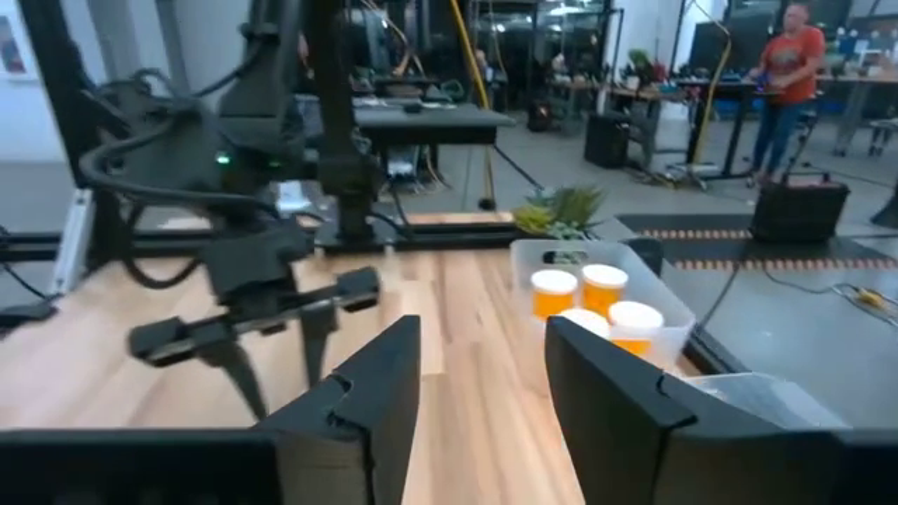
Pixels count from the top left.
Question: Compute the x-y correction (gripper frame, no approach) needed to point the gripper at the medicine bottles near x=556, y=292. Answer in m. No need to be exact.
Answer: Move the gripper 0.10 meters to the right and 0.14 meters down.

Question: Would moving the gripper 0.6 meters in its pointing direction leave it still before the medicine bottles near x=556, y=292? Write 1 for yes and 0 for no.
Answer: 0

